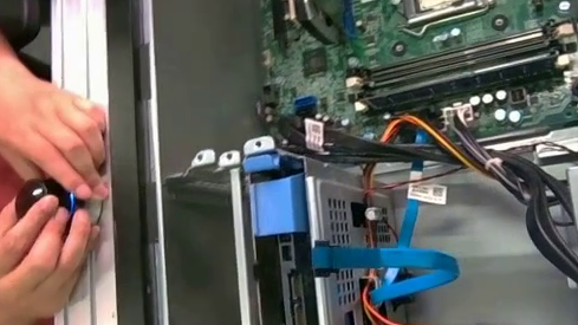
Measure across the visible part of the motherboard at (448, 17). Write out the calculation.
Physical size ≈ 25.2 cm
Endpoints: (262, 19), (571, 16)
Size in pixels = √((571 − 262)² + (19 − 16)²) = 309 px
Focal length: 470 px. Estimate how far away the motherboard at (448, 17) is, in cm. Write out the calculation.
Distance = focal length × physical size ÷ size in pixels = 470 × 25.2 ÷ 309 = 38.3 cm
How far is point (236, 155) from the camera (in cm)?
23.8
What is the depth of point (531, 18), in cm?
33.1
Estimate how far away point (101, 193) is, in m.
0.478
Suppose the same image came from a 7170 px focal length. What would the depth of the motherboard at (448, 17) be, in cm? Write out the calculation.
Distance = focal length × physical size ÷ size in pixels = 7170 × 25.2 ÷ 309 = 584.7 cm
